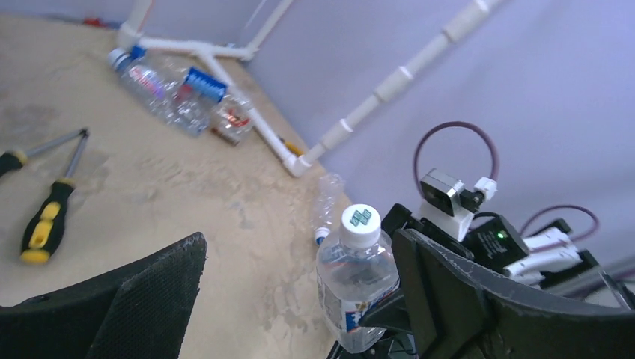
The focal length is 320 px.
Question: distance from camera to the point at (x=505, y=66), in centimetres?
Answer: 67.6 cm

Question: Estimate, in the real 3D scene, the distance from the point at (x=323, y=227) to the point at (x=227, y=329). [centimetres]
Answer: 30.4 cm

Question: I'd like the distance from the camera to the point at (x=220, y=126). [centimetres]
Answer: 61.3 cm

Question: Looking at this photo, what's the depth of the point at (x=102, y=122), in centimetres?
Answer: 47.4 cm

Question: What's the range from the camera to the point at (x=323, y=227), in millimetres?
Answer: 677 mm

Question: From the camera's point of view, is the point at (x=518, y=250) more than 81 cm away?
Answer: No

